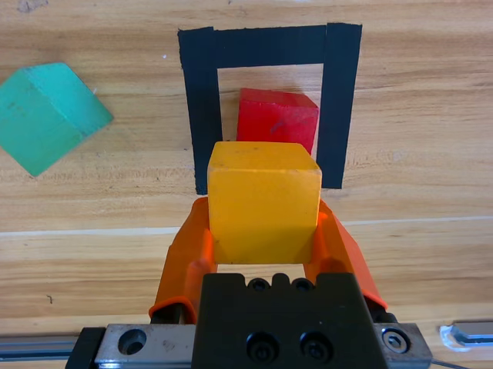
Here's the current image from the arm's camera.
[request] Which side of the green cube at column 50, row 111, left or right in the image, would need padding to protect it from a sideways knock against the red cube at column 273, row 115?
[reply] right
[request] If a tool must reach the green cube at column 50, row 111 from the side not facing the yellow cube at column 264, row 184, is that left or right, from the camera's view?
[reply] left
